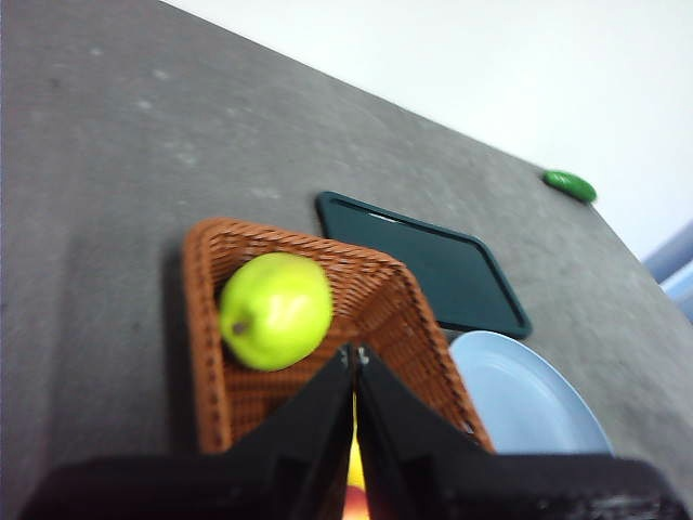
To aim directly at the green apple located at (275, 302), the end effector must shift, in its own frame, down.
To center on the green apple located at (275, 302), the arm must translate left.
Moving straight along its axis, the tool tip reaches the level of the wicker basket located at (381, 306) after 262mm.
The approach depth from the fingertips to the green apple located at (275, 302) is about 149mm.
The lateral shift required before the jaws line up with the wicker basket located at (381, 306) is 23mm right.
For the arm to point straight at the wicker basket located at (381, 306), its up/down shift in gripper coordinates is 110mm down.
